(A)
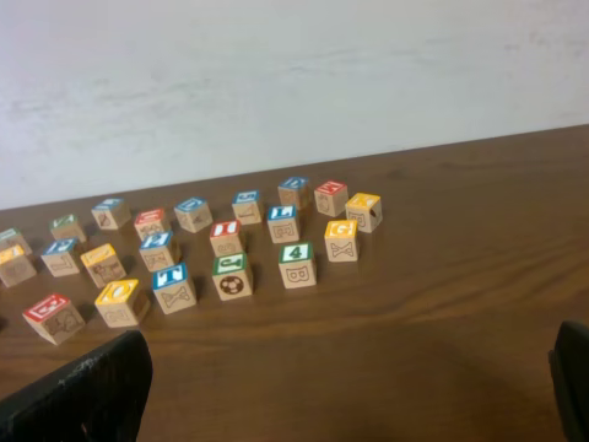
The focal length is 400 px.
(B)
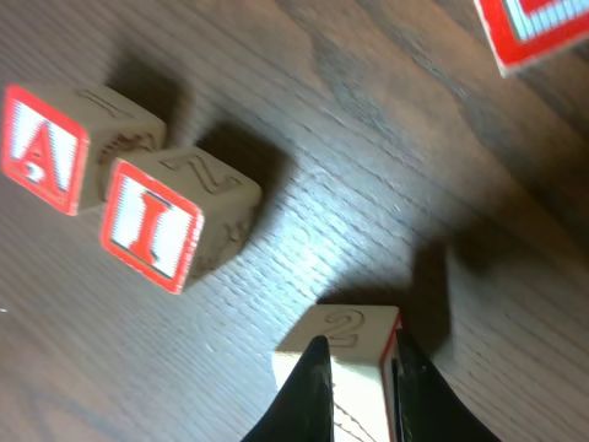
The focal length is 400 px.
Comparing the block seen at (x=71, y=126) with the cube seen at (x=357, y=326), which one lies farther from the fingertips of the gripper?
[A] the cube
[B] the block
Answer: B
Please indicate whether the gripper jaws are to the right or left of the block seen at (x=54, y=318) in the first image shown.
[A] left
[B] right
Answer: B
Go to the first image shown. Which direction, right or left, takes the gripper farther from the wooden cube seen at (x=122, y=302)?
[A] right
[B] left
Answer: A
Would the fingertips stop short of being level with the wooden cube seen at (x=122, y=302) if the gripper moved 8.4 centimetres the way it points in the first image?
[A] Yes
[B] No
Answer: A
